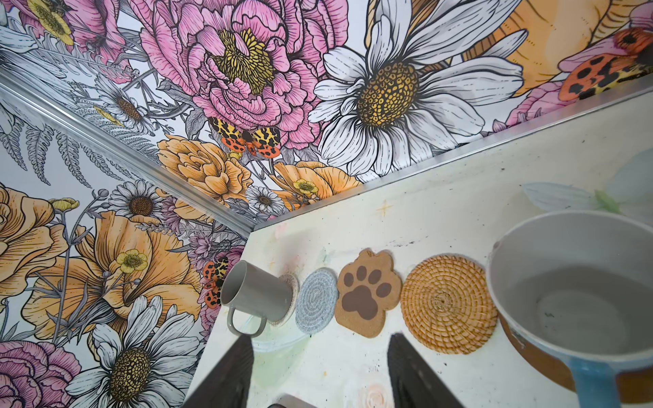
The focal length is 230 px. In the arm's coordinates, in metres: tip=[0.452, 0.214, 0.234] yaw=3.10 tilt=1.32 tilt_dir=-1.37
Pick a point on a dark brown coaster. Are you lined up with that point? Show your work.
Dark brown coaster: at (536, 363)
Spot straight below the gripper: (478, 402)
Error right in the picture ≈ 0.058 m
Error up in the picture ≈ 0.019 m
Picture right, in the arm's axes = (cos(yaw), sin(yaw)) = (cos(3.10), sin(3.10)) = (-0.999, 0.042)
Picture up, in the arm's axes = (-sin(yaw), cos(yaw)) = (-0.042, -0.999)
Move = error right × picture right + error up × picture up = 0.058 × (-0.999, 0.042) + 0.019 × (-0.042, -0.999) = (-0.059, -0.017) m
Target = tip + move = (0.452, 0.214) + (-0.059, -0.017) = (0.393, 0.197) m
Distance to move = √((-0.059)² + (-0.017)²) = 0.061 m
Lined up (within 0.02 m)? 0.061 ≥ 0.02, so no
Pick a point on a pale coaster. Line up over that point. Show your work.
Pale coaster: at (290, 282)
Spot straight below the gripper: (478, 402)
Error right in the picture ≈ -0.278 m
Error up in the picture ≈ 0.216 m
Picture right, in the arm's axes = (cos(yaw), sin(yaw)) = (cos(3.10), sin(3.10)) = (-0.999, 0.042)
Picture up, in the arm's axes = (-sin(yaw), cos(yaw)) = (-0.042, -0.999)
Move = error right × picture right + error up × picture up = -0.278 × (-0.999, 0.042) + 0.216 × (-0.042, -0.999) = (0.269, -0.227) m
Target = tip + move = (0.452, 0.214) + (0.269, -0.227) = (0.721, -0.013) m
Distance to move = √(0.269² + (-0.227)²) = 0.352 m
Lined up to begin with (within 0.02 m)? 0.352 ≥ 0.02, so no
